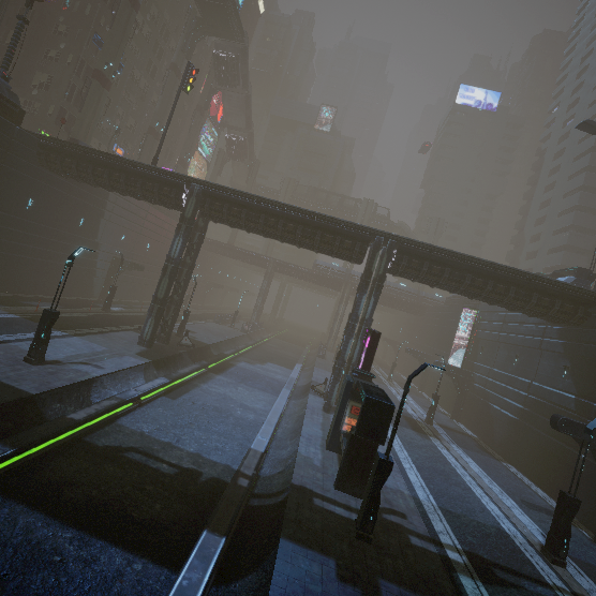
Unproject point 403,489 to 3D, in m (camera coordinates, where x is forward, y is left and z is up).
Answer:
(15.27, -4.50, -8.14)

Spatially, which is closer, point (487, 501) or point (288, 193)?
point (487, 501)

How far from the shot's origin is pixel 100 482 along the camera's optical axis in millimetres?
11014

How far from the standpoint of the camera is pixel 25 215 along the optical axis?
2566 cm

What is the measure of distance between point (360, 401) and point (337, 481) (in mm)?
4258

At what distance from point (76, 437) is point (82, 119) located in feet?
108

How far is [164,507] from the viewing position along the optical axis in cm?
1092

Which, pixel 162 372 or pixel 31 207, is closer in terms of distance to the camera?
pixel 162 372

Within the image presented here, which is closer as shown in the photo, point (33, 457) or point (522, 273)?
point (33, 457)

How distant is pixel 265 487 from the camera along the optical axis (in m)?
13.6

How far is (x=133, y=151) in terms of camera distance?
52.3 metres

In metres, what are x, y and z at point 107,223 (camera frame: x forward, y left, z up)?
(34.79, 19.80, 7.82)

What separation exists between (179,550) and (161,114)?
48.6m

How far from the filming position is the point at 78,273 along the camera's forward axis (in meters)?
32.9

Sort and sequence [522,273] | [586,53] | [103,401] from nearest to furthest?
[103,401] → [522,273] → [586,53]

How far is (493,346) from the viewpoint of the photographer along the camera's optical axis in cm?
3206

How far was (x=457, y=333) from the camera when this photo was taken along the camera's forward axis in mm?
40670

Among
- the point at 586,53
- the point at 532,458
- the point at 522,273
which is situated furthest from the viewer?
the point at 586,53

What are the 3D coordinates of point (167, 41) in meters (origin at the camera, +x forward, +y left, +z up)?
(50.23, 20.05, 39.56)

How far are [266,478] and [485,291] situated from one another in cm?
1692

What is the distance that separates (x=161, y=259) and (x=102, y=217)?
1502cm

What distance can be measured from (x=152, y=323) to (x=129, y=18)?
1305 inches

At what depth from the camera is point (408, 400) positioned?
3708 cm
